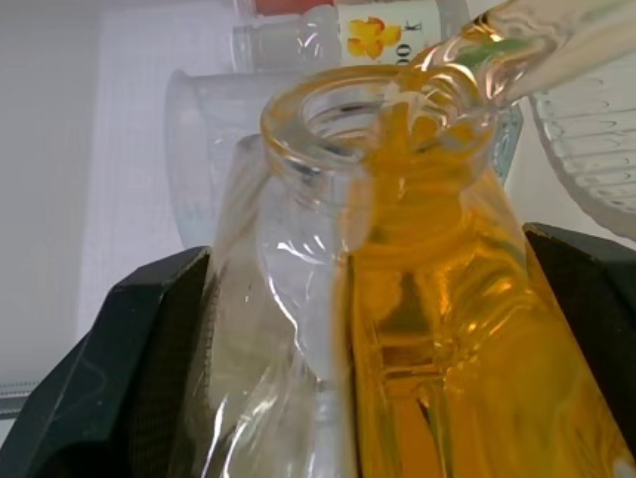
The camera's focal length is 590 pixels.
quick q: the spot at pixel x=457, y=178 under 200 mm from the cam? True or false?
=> True
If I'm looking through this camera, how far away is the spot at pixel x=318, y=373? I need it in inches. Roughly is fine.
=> Approximately 3 in
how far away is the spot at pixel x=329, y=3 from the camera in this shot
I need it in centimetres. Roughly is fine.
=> Approximately 51 cm
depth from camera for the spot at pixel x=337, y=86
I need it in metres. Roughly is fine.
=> Approximately 0.09 m
